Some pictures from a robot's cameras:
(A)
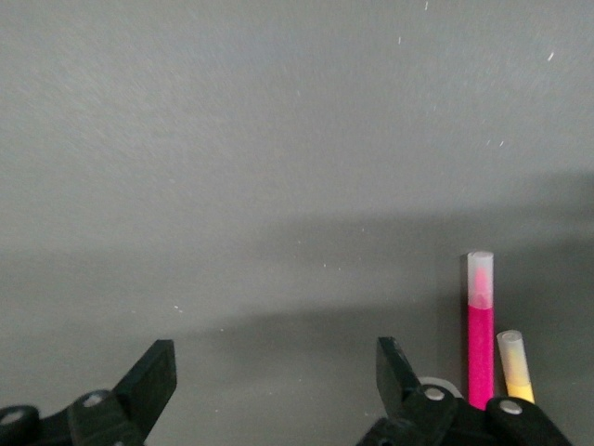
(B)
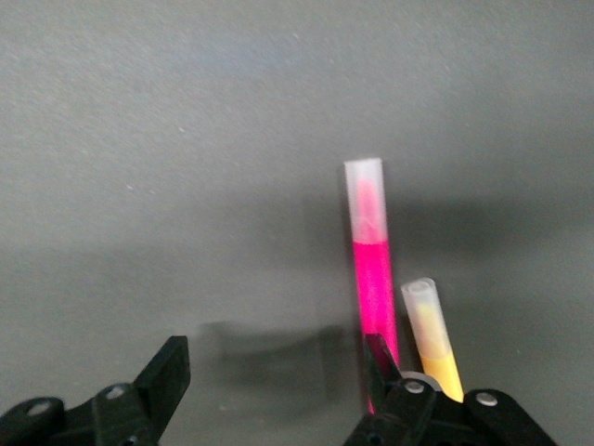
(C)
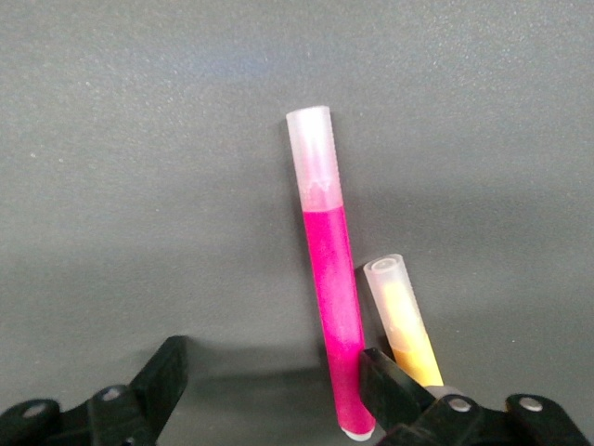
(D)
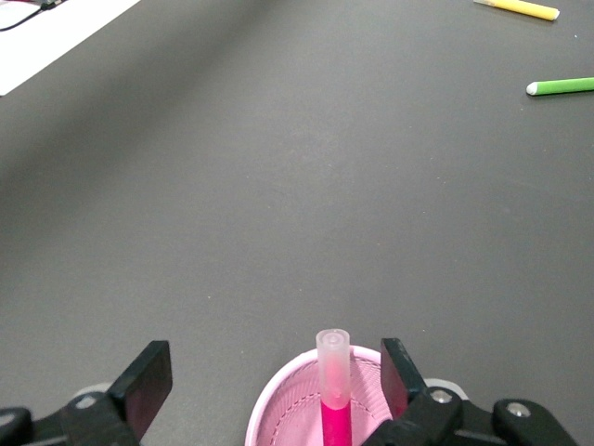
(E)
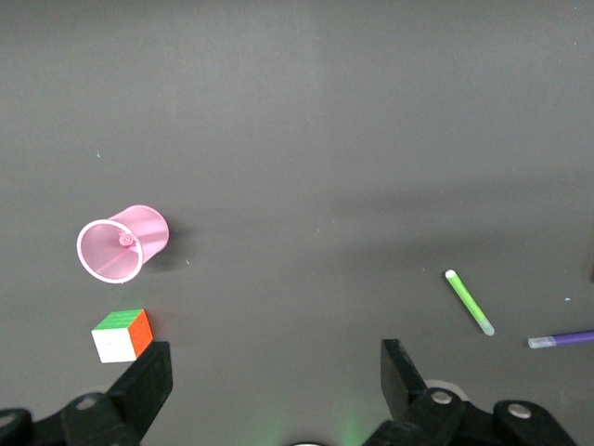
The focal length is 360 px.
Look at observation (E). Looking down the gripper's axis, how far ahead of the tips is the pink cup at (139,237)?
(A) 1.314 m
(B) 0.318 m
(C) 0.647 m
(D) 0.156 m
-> B
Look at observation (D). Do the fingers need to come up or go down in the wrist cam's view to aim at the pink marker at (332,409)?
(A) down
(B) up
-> A
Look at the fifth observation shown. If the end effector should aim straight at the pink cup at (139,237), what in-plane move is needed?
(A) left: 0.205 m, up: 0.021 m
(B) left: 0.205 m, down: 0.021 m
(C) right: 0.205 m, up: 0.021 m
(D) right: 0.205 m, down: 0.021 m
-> A
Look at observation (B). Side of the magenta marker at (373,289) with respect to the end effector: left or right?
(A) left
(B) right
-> B
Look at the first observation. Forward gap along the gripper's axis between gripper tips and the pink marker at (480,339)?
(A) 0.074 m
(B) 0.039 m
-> A
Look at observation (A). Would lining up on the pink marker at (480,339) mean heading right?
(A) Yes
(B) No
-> A
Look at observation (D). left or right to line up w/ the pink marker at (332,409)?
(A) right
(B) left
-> A
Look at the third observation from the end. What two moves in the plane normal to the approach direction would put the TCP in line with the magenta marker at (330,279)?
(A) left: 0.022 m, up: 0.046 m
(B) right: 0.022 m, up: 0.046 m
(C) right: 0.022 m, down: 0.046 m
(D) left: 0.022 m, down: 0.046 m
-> B
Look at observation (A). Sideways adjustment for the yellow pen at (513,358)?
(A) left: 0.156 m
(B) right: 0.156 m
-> B
